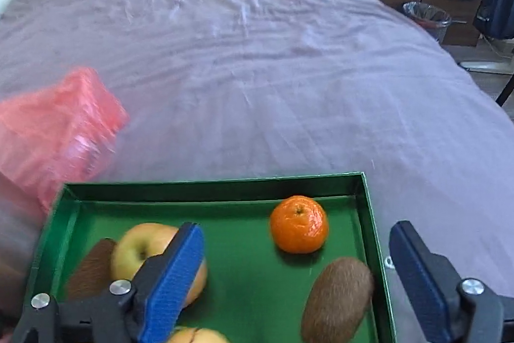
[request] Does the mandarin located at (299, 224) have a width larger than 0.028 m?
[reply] Yes
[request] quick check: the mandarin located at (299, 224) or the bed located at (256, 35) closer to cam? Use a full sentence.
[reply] Of the mandarin located at (299, 224) and the bed located at (256, 35), the lower depth value goes to the mandarin.
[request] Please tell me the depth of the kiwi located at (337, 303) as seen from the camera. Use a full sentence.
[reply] The camera is separated from the kiwi located at (337, 303) by 6.8 in.
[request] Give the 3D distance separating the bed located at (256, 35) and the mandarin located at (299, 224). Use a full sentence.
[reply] A straight line from the bed located at (256, 35) to the mandarin located at (299, 224) would be 14.0 in long.
